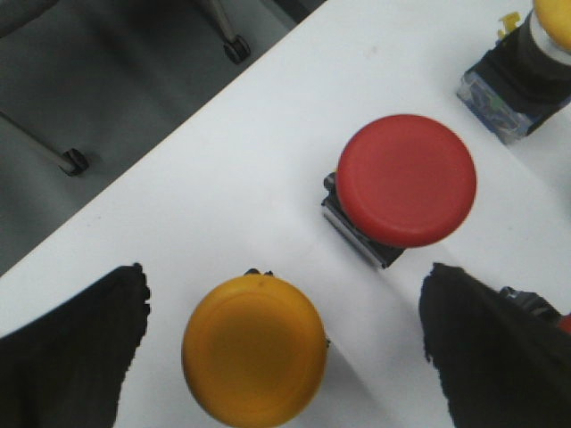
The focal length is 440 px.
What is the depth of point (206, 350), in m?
0.12
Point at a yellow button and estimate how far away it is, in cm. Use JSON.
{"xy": [254, 349], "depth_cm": 11.4}
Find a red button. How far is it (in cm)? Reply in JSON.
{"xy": [405, 182], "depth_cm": 12.8}
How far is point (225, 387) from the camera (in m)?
0.11
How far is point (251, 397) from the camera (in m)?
0.11
